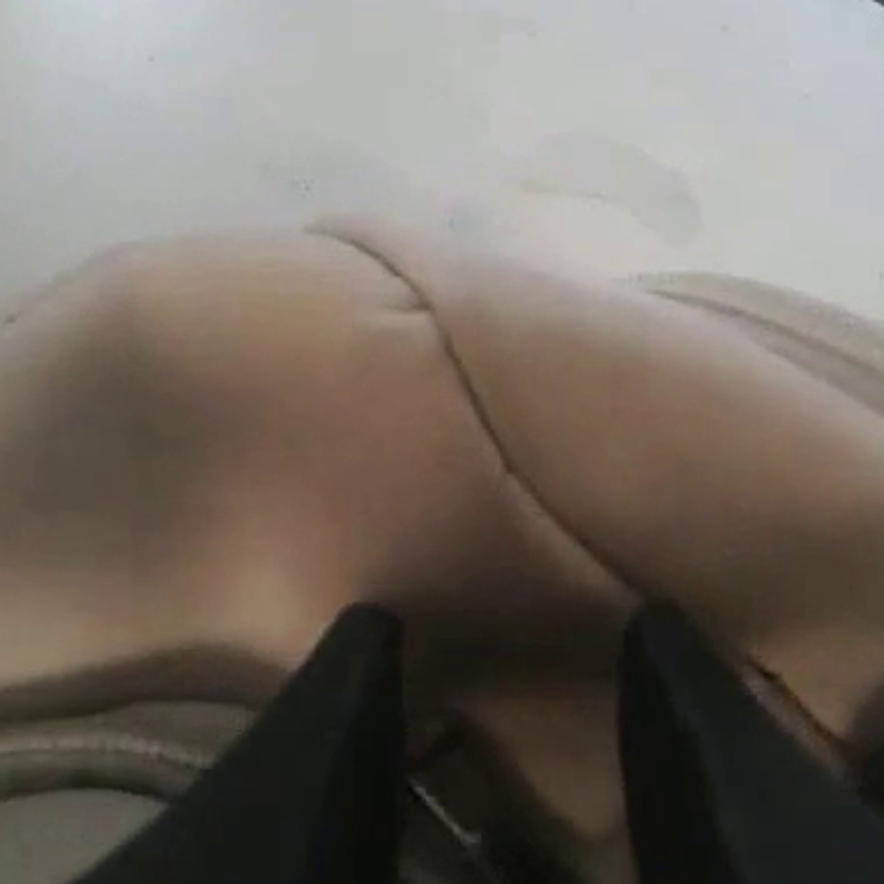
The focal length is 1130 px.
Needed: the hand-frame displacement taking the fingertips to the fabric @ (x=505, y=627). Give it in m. 0.001 m to the left, 0.004 m up and 0.005 m forward
